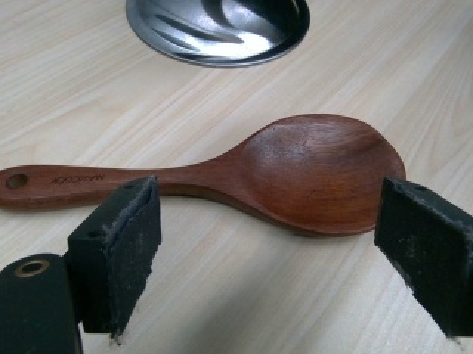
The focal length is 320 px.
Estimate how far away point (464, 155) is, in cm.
20.6
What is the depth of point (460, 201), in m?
0.189
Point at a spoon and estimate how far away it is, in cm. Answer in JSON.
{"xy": [300, 176], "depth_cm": 18.0}
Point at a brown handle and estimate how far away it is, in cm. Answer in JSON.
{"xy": [42, 188], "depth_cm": 15.7}
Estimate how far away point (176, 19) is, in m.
0.243
